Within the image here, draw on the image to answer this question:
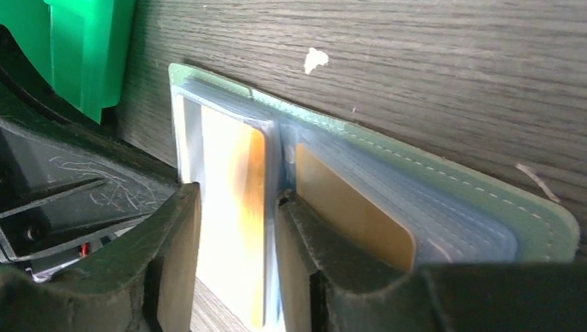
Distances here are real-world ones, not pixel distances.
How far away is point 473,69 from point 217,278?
133mm

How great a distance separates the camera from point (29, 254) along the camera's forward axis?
17.5cm

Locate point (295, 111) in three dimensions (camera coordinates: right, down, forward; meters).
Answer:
(0.000, -0.018, 0.140)

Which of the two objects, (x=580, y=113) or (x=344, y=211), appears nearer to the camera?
(x=580, y=113)

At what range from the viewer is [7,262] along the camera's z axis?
179mm

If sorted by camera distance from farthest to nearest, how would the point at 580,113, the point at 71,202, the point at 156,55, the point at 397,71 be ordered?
the point at 156,55
the point at 71,202
the point at 397,71
the point at 580,113

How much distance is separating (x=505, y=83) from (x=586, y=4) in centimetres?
1.8

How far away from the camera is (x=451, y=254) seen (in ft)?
0.341

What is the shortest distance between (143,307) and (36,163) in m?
0.127

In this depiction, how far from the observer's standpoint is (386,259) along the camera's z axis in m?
0.116

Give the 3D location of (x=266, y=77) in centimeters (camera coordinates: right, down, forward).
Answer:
(-0.9, -3.1, 14.8)

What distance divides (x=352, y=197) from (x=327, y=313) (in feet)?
0.175

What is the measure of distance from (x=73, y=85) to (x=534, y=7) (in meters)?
0.203

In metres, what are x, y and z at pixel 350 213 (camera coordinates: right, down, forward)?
(0.015, 0.013, 0.125)

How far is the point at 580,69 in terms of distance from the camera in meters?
0.079

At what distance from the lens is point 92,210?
7.26 inches

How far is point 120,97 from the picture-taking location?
10.51 inches

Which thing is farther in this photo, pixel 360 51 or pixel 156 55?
pixel 156 55

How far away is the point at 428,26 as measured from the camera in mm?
98

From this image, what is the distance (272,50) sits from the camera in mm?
142

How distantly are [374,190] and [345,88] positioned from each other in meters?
0.029

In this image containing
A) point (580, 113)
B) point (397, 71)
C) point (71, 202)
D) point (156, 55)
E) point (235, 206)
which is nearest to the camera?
point (580, 113)

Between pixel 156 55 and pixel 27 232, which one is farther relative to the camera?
pixel 156 55
